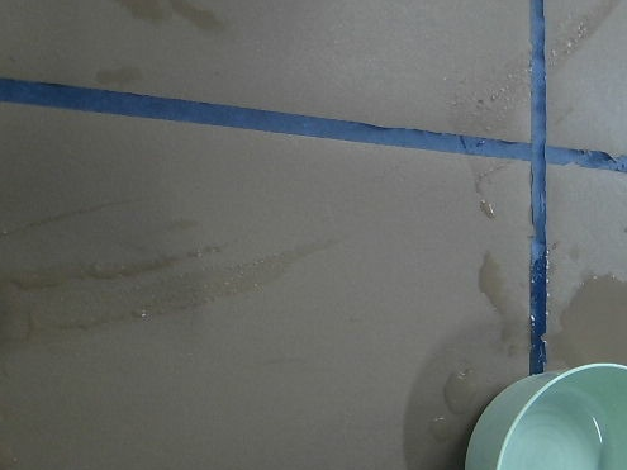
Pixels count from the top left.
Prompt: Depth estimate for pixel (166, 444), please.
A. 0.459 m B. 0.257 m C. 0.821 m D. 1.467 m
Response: B

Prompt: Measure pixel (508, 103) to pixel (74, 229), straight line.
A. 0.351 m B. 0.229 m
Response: B

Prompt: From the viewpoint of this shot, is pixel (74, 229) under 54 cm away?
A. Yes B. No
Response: A

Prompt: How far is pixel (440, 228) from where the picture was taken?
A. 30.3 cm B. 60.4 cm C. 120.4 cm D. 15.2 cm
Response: A

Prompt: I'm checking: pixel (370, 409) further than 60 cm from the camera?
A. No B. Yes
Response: A

